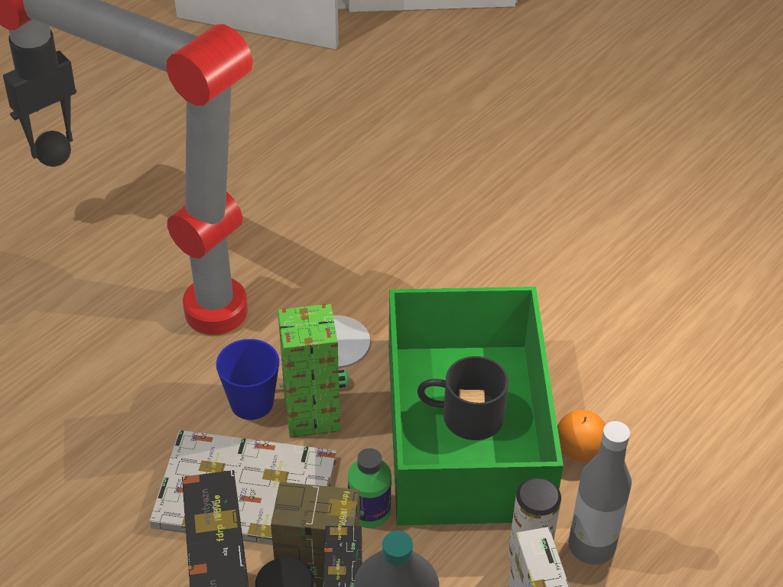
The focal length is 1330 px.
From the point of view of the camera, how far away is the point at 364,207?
2.092 metres

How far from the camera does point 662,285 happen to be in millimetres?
1982

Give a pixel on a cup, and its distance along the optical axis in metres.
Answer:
(248, 370), 1.817 metres

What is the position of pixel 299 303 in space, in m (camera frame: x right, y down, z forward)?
(-0.135, 0.015, 1.949)

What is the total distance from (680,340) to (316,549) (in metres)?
0.667

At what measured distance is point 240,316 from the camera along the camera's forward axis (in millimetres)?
1904

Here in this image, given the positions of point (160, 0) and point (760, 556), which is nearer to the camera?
point (760, 556)

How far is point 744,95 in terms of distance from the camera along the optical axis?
7.541 ft

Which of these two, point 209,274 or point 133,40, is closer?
point 133,40

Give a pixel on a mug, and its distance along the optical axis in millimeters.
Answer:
(466, 412), 1737 millimeters

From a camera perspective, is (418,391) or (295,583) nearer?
(295,583)

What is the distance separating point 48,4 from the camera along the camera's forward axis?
1.676 metres

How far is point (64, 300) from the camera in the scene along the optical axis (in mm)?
1948

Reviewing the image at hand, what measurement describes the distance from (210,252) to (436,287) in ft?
1.172

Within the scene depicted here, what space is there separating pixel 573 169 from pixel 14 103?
2.888 feet

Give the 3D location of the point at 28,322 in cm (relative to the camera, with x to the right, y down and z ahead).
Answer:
(-52.4, 4.1, 191.8)

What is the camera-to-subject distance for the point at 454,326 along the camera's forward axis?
1.855 metres

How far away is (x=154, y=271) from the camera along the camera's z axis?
1.991 metres

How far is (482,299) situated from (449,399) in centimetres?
15.6
